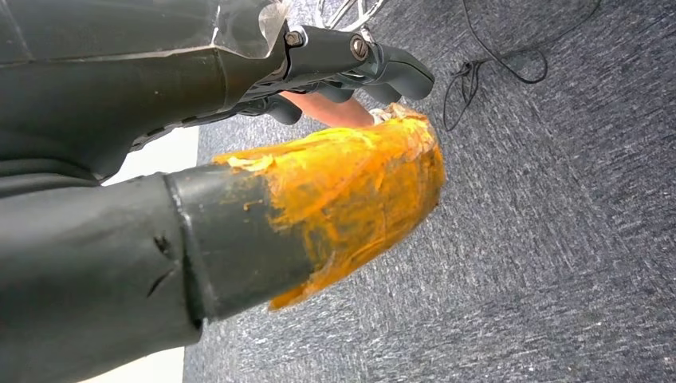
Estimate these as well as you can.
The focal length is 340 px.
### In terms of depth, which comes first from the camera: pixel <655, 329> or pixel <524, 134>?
The closer one is pixel <655, 329>.

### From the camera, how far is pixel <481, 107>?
Maybe 22.6 inches.

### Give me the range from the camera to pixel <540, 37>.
About 20.9 inches.

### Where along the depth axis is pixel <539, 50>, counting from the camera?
Around 20.8 inches.

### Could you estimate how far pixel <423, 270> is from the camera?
Estimated at 23.2 inches.

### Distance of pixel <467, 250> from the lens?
Depth: 21.2 inches.

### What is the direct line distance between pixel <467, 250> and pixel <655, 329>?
Around 9.0 inches.

